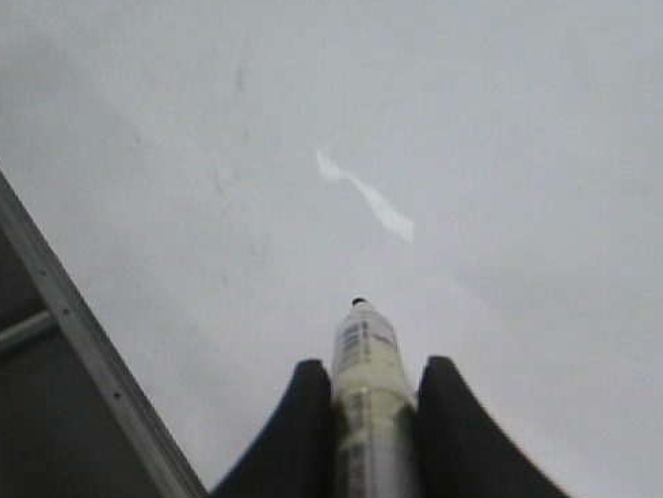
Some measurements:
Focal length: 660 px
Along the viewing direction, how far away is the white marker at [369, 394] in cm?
10.1
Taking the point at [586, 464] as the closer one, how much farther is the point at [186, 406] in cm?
10.1
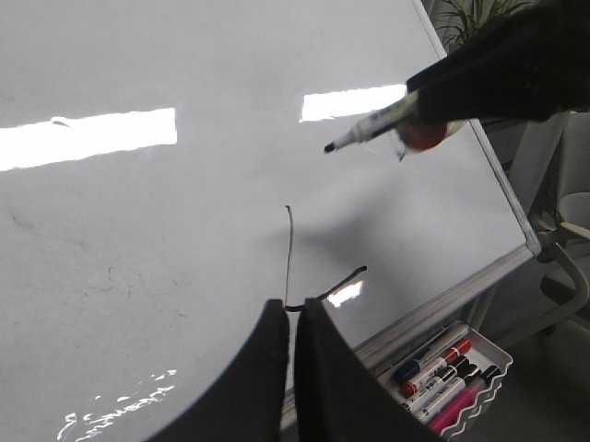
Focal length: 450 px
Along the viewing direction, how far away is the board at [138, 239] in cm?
26.2
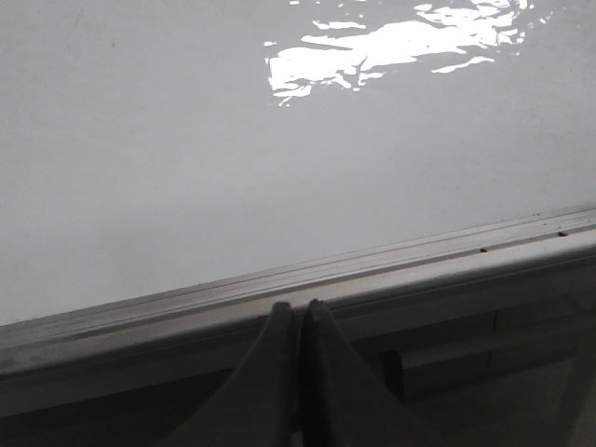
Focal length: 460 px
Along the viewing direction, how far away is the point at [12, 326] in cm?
17.4
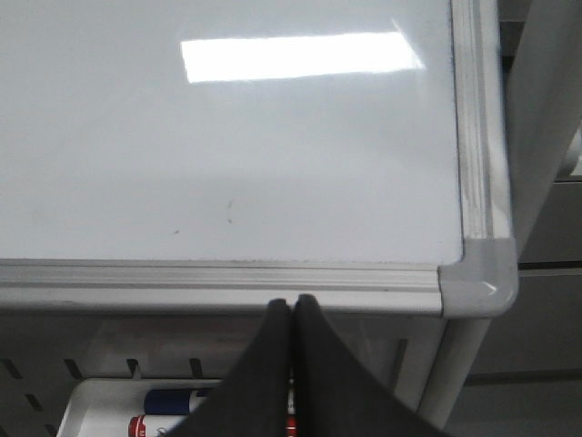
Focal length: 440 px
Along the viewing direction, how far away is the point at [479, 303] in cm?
19.2
